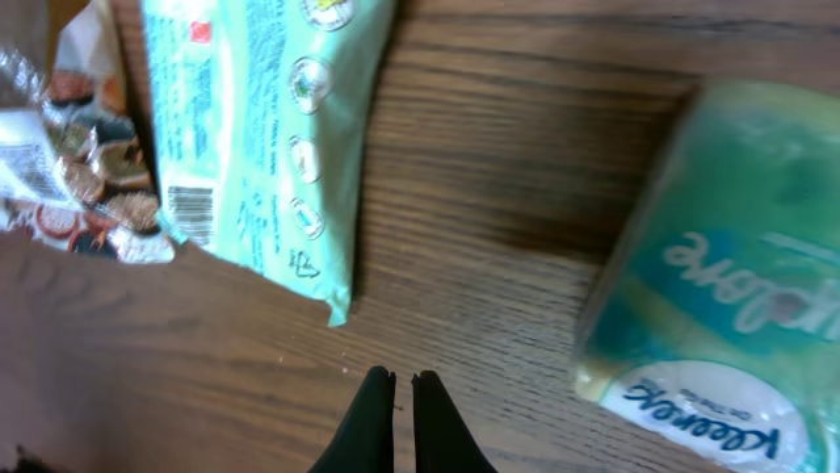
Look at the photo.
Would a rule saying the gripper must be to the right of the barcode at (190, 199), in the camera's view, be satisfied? Yes
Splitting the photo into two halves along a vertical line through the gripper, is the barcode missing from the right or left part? Right
